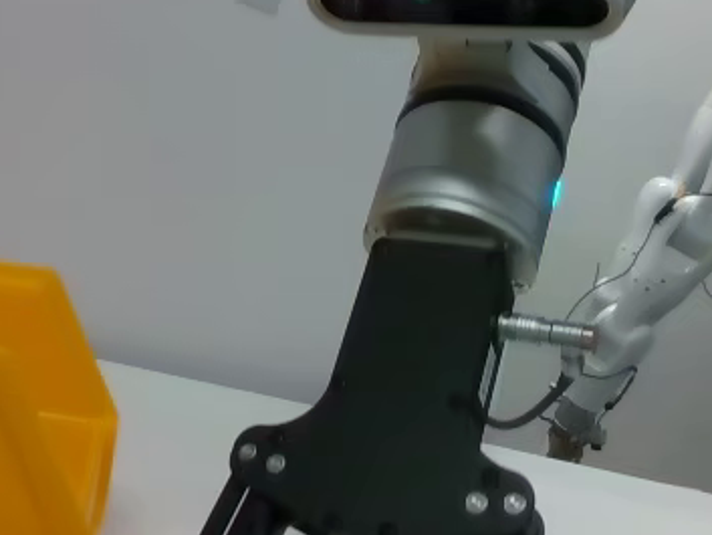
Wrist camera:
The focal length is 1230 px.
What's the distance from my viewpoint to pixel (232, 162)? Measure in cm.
~84.8 centimeters

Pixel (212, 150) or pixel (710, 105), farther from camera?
pixel (710, 105)

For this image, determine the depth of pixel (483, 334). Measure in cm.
~37.2 centimeters

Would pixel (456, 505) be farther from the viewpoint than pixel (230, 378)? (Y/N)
N

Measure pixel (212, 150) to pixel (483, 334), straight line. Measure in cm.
~50.6 centimeters

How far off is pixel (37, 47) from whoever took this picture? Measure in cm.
~85.0 centimeters

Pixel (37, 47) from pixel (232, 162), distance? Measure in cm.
~16.1 centimeters

